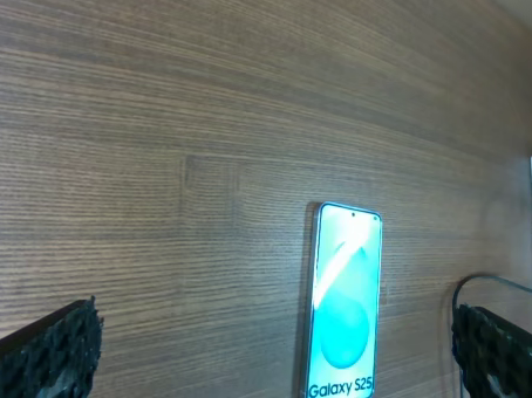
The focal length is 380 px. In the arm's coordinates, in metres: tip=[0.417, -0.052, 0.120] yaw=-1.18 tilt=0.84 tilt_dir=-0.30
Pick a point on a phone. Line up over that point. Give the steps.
Phone: at (347, 235)
Spot straight below the gripper: (133, 281)
Error right in the picture ≈ 0.155 m
Error up in the picture ≈ 0.029 m
Picture right, in the arm's axes = (cos(yaw), sin(yaw)) = (cos(-1.18), sin(-1.18)) = (0.381, -0.925)
Picture up, in the arm's axes = (-sin(yaw), cos(yaw)) = (0.925, 0.381)
Move = error right × picture right + error up × picture up = 0.155 × (0.381, -0.925) + 0.029 × (0.925, 0.381) = (0.086, -0.132) m
Goal = tip + move = (0.417, -0.052) + (0.086, -0.132) = (0.503, -0.184) m
Distance to move = √(0.086² + (-0.132)²) = 0.158 m
Lined up already (within 0.02 m)? 0.158 ≥ 0.02, so no
